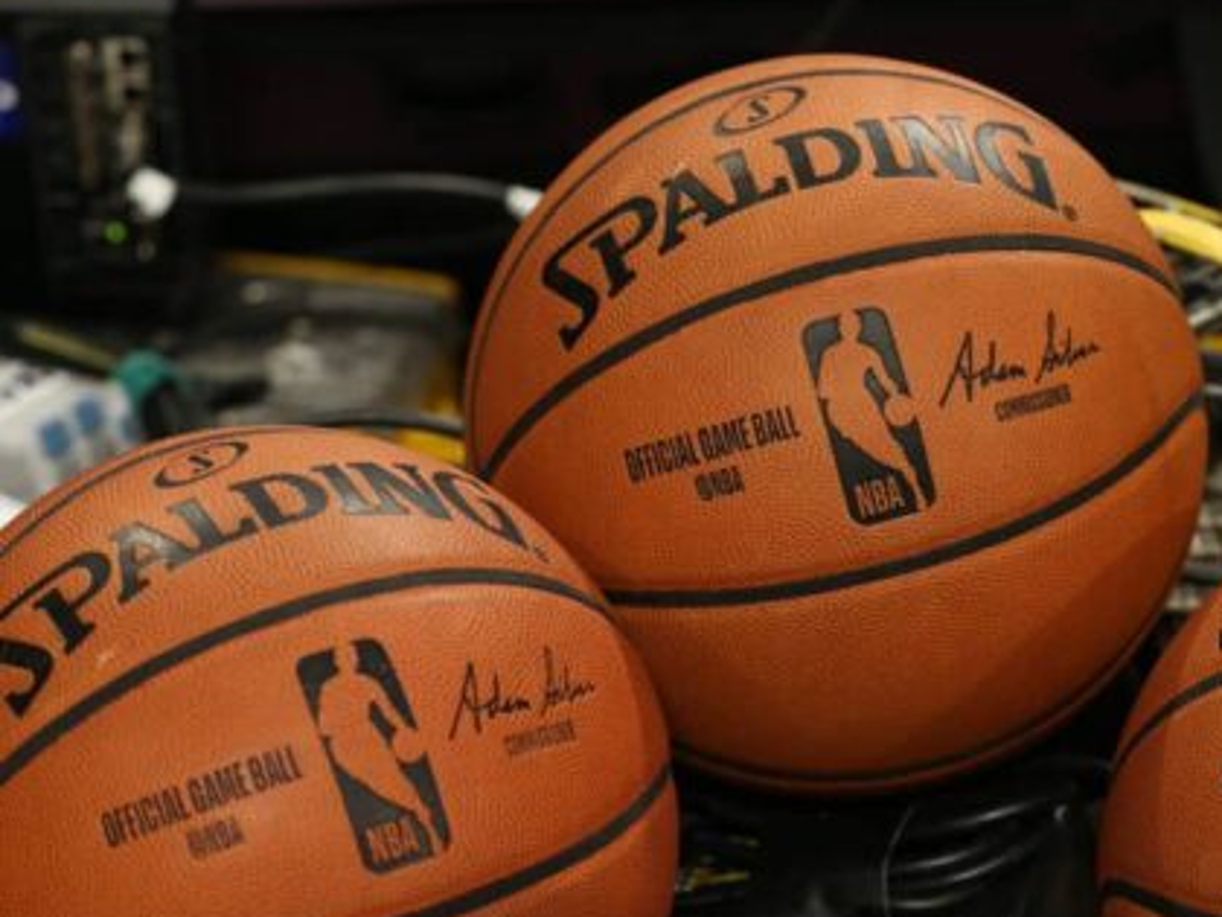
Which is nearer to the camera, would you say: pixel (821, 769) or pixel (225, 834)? pixel (225, 834)
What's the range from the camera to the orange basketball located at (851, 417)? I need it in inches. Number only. 47
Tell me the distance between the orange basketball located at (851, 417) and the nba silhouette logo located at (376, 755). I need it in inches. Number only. 8
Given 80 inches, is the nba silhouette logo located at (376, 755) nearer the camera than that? yes
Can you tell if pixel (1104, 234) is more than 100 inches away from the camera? no
